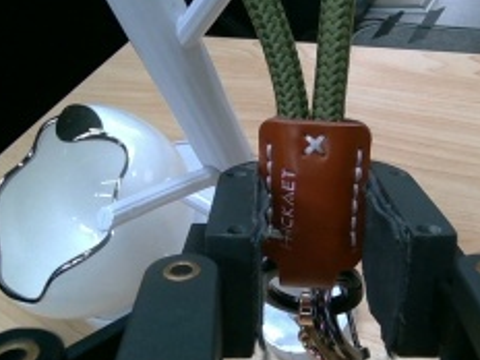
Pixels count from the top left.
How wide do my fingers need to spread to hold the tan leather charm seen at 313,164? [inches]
0.8 in.
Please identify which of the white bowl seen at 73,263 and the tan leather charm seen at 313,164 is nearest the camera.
The tan leather charm.
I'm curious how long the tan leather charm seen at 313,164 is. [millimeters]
34 mm.
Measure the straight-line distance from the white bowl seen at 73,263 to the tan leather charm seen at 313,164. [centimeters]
18.4 cm.
